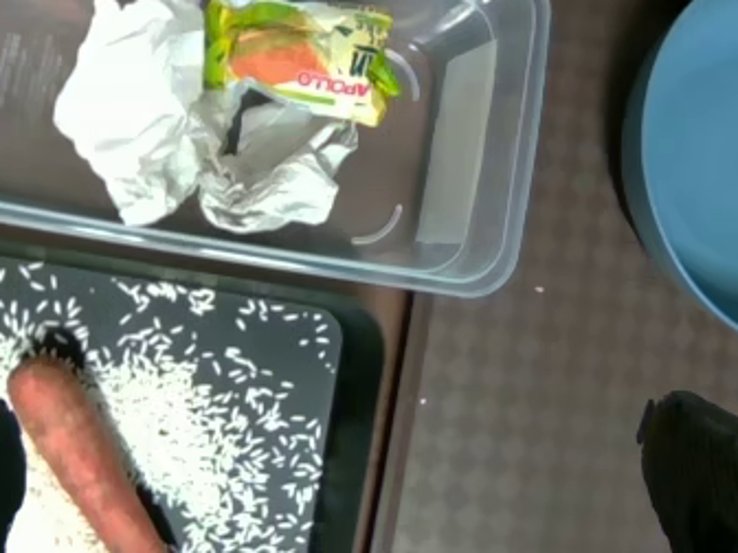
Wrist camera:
[request] Tell me how wide the green-yellow scrap is.
1) 1.7 inches
2) 0.9 inches
[reply] 1
[request] Next: overall length of the green-yellow scrap.
1) 6.6 inches
2) 1.6 inches
3) 3.2 inches
4) 13.5 inches
[reply] 3
[request] What's the as-the-crow-flies distance from the crumpled paper wad at x=137, y=115 to the orange carrot at x=88, y=470?
1) 5.9 inches
2) 11.6 inches
[reply] 1
